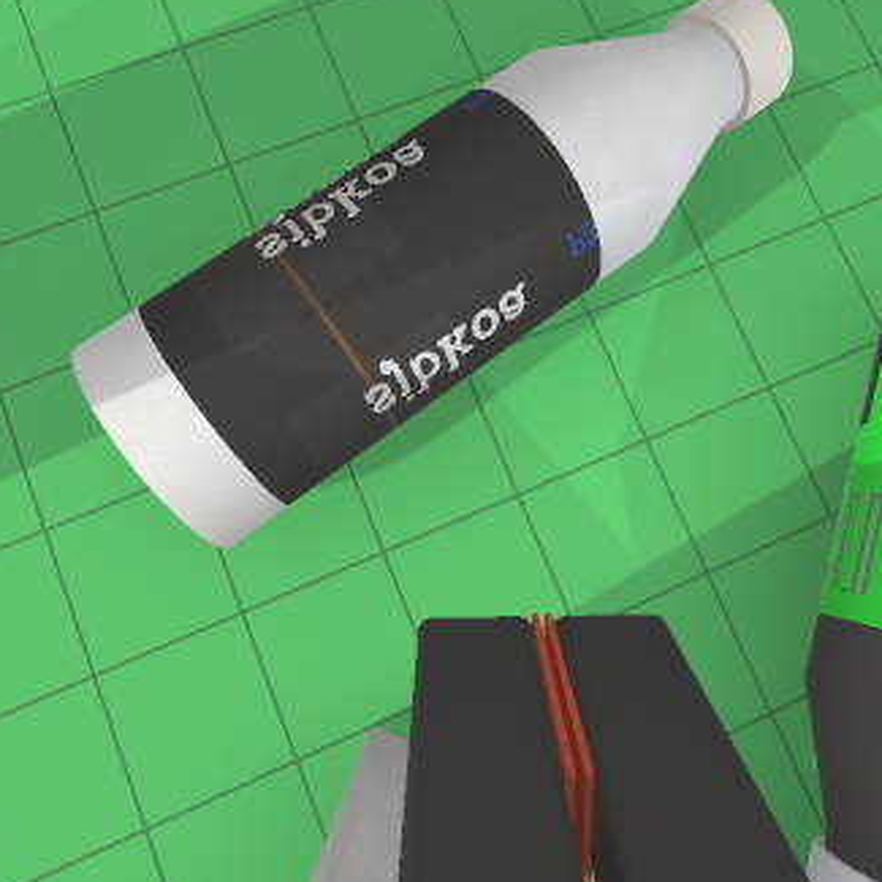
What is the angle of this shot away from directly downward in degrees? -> 6
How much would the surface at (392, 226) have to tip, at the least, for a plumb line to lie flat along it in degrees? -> 84
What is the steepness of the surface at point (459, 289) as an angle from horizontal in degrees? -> 32
